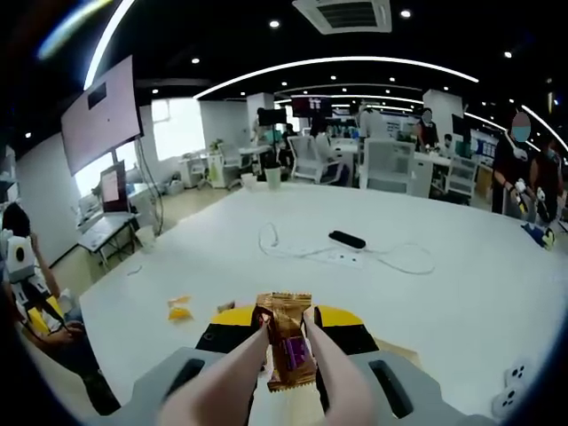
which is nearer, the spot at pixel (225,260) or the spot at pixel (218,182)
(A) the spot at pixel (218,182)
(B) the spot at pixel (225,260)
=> (B) the spot at pixel (225,260)
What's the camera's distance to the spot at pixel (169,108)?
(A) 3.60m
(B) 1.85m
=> (A) 3.60m
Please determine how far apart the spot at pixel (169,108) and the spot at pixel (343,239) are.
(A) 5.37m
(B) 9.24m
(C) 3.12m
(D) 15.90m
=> (A) 5.37m
